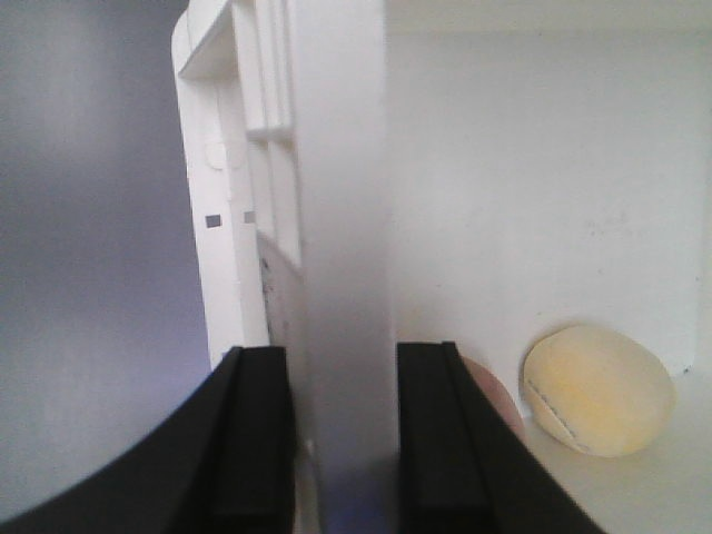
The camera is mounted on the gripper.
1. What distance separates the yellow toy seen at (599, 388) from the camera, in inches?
Roughly 12.7 inches.
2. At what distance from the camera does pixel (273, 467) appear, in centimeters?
The depth is 7.7 centimeters.
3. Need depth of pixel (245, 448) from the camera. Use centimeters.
Roughly 8.1 centimeters.
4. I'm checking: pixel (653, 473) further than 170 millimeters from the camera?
Yes.
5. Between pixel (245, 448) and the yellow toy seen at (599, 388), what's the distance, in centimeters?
Close to 29.6 centimeters.
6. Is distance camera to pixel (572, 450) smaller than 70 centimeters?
Yes.
